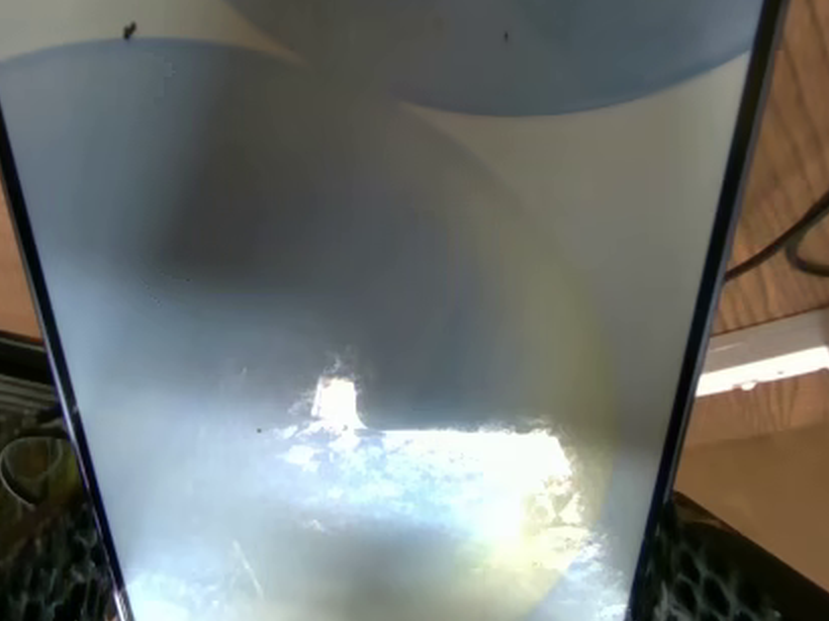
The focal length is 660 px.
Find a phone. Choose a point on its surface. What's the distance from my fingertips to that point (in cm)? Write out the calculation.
Where the fingertips would meet: pixel (381, 519), depth ≈ 9.5 cm
Phone: pixel (371, 136), depth ≈ 6.6 cm
Forward = object depth − fingertip depth = 6.6 − 9.5 = -2.9 cm
Right of the fingertips ≈ -0.1 cm
Down from the fingertips ≈ -4.9 cm
Straight-line distance = √(forward² + right² + down²) = √((-2.9)² + (-0.1)² + (-4.9)²) = 5.7 cm
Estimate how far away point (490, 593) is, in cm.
8.9
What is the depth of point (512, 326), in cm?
7.3
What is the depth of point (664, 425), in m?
0.077
